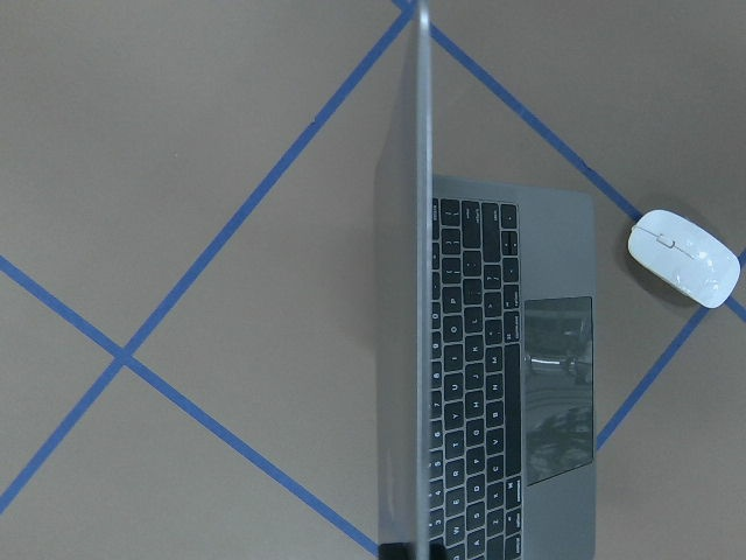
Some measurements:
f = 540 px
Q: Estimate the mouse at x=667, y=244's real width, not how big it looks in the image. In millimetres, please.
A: 59 mm
